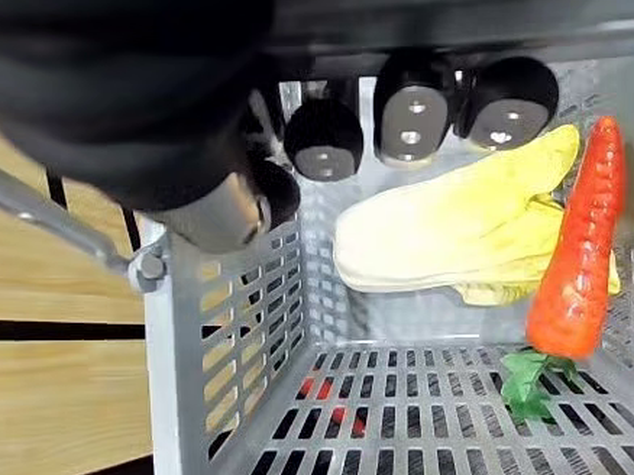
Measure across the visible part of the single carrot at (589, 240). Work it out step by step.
True span ≈ 13.6 cm
Opposite edges: (555, 355), (622, 133)
Span in the image = √((622 − 555)² + (355 − 133)²) = 232 px
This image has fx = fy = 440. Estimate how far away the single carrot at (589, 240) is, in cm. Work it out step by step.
Depth = focal length × true span ÷ span in the image = 440 × 13.6 ÷ 232 = 25.8 cm
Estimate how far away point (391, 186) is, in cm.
35.5
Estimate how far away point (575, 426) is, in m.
0.233
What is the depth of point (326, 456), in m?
0.229
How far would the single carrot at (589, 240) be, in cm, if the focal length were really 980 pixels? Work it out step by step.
Depth = focal length × true span ÷ span in the image = 980 × 13.6 ÷ 232 = 57.4 cm
